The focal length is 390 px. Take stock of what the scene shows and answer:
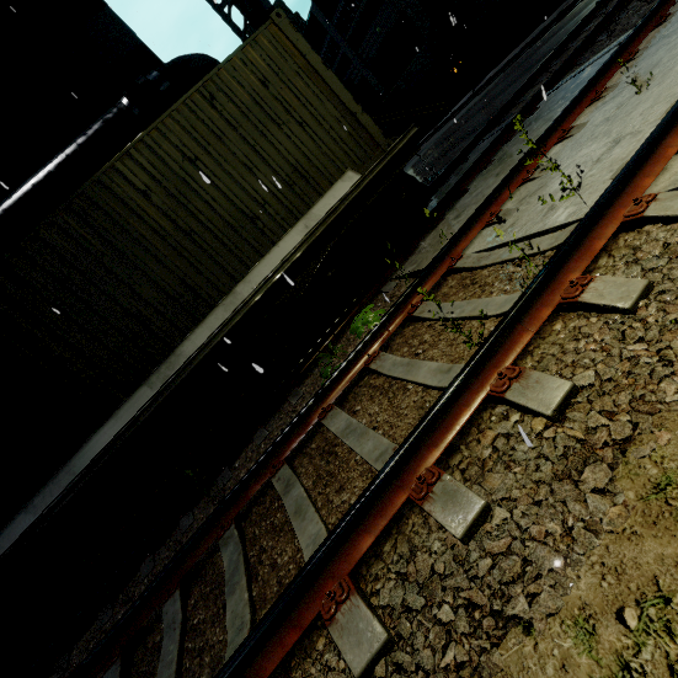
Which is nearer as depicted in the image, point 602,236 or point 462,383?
point 462,383

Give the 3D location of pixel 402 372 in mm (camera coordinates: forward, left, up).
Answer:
(3664, -595, -312)

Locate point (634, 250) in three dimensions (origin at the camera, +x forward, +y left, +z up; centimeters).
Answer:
(254, -187, 56)

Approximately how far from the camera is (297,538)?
304 centimetres

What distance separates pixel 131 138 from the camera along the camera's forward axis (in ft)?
28.3

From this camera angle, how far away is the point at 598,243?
8.73ft

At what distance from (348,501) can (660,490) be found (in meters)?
1.88

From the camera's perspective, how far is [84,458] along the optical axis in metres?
5.34

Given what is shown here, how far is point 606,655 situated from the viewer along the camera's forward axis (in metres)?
1.28

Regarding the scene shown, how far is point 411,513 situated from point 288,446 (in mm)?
2144

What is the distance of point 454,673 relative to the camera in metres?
1.56

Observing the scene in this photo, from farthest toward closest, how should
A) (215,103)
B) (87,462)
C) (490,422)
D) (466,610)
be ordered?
(215,103), (87,462), (490,422), (466,610)

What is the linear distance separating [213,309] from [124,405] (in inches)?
73.0

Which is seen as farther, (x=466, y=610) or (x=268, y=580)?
(x=268, y=580)

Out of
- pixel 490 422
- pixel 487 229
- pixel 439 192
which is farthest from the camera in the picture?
pixel 439 192

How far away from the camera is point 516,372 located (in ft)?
7.54

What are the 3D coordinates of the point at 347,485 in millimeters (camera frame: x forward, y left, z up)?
(3045, -67, -1145)

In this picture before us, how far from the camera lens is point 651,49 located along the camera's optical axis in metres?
5.05

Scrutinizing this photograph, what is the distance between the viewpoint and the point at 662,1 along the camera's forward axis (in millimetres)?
5740

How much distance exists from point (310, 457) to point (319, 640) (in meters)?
1.95

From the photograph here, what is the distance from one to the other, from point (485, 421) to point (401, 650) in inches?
49.7

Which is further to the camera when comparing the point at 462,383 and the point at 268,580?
the point at 268,580

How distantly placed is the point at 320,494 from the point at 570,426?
2056mm
